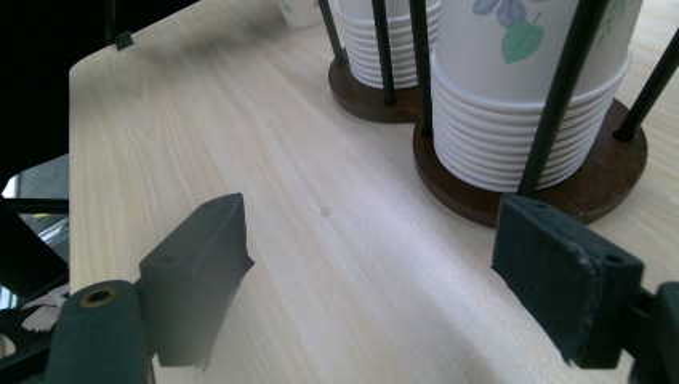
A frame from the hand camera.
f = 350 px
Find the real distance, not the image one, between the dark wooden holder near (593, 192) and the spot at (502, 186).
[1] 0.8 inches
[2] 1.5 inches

2

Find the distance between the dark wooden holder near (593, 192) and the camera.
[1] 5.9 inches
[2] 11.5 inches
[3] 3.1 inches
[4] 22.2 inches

1

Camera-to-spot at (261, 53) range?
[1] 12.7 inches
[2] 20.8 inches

1

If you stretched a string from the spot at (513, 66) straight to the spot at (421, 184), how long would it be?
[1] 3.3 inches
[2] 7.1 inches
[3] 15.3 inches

1

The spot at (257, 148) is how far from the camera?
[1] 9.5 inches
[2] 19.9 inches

1

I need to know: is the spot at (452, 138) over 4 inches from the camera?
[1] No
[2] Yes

2

